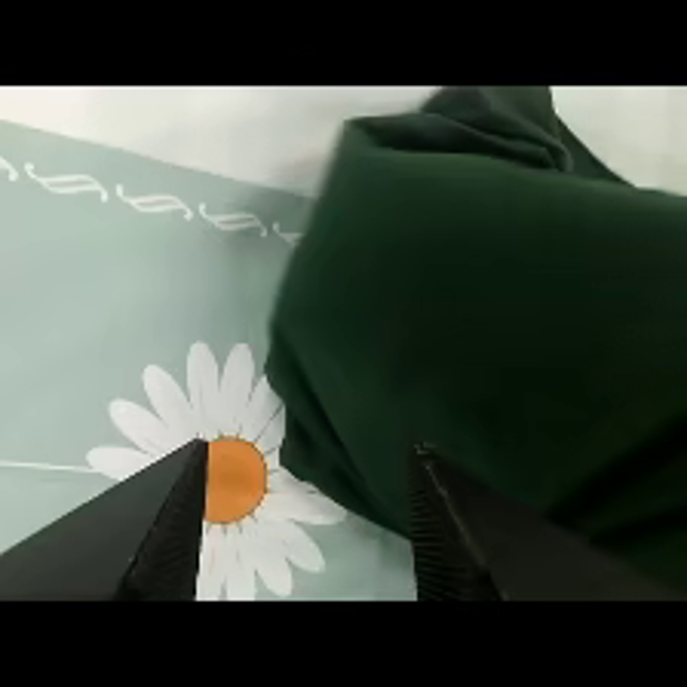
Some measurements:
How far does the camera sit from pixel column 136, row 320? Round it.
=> Approx. 30 cm
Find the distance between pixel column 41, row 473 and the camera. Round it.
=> Approx. 29 cm
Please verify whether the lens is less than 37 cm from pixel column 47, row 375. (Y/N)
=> Y
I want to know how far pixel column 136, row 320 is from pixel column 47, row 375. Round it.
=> Approx. 4 cm
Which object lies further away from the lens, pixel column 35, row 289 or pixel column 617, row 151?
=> Pixel column 617, row 151
